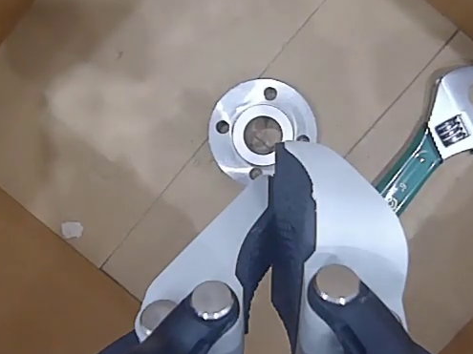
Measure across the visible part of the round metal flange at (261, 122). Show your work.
Real size: about 5.5 cm
Endpoints: (214, 157), (300, 95)
Size in the image = sqrt((300 - 214)^2 + (157 - 95)^2) = 106 px
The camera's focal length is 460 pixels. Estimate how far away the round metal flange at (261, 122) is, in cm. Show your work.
Distance from the camera = focal length * real size / size in the image = 460 * 5.5 / 106 = 23.9 cm
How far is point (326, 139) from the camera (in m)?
0.243
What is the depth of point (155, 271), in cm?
25.2
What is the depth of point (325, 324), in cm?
8.5
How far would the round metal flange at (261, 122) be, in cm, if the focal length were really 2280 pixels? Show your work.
Distance from the camera = focal length * real size / size in the image = 2280 * 5.5 / 106 = 118.3 cm
